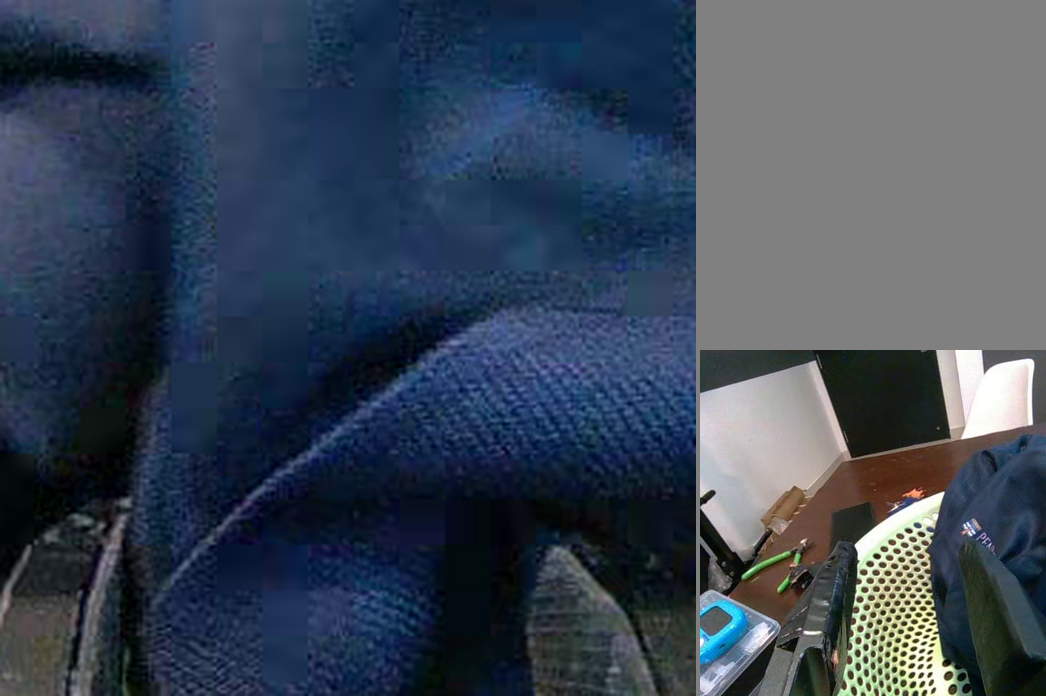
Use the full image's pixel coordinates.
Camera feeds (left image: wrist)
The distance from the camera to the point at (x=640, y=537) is 0.106 meters.
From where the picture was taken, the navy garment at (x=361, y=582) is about 0.099 meters away.
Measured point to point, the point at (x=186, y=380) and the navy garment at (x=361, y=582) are 0.024 meters apart.
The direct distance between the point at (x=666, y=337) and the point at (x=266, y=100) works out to 0.041 meters.
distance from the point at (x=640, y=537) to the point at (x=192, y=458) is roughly 0.041 meters
